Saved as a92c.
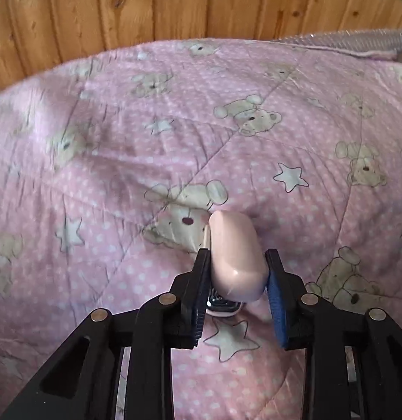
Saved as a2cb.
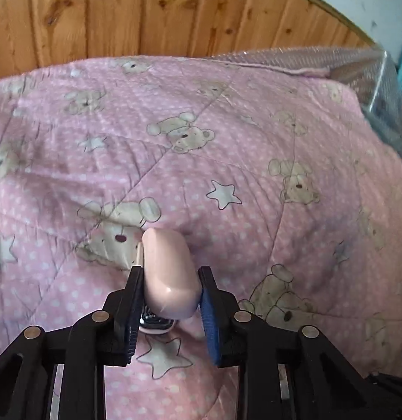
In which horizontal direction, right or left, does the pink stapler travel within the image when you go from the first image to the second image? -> left
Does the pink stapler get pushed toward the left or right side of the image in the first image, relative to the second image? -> right
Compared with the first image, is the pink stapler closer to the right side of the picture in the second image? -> no
